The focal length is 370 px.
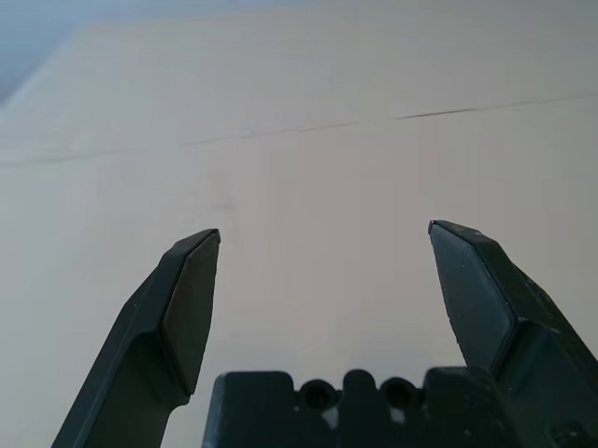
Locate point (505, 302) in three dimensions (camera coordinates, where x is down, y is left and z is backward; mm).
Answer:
(16, -42, -75)

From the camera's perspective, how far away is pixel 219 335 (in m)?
0.195

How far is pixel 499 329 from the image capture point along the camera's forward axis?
76 mm

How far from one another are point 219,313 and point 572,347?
0.561 ft

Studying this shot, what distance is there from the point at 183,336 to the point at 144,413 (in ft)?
0.058

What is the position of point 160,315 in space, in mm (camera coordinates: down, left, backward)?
(19, 29, -77)

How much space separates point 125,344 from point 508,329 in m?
0.075

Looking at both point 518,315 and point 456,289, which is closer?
point 518,315

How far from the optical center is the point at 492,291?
8.0 centimetres

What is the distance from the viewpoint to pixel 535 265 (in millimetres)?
217

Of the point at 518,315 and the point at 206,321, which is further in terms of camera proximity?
the point at 206,321

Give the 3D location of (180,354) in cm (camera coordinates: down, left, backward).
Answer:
(2.9, 2.7, -8.3)

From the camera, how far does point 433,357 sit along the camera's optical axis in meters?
0.183

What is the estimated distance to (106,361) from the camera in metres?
0.067

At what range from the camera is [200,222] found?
26.2cm

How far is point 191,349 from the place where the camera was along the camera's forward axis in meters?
0.090

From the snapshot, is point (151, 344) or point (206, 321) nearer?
point (151, 344)

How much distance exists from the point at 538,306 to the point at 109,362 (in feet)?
0.272

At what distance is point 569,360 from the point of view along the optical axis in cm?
6.3

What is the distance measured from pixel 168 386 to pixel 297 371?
10.7 cm

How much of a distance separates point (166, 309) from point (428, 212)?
212mm
